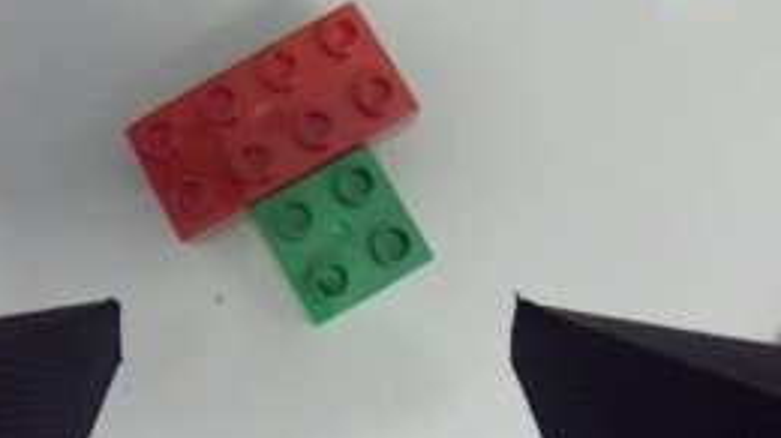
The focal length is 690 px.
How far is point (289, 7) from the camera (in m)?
0.208
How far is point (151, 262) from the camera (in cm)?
18.7
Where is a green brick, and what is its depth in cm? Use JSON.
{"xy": [352, 241], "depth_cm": 15.5}
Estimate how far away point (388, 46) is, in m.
0.207
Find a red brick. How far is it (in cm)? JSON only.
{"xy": [277, 121], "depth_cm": 15.8}
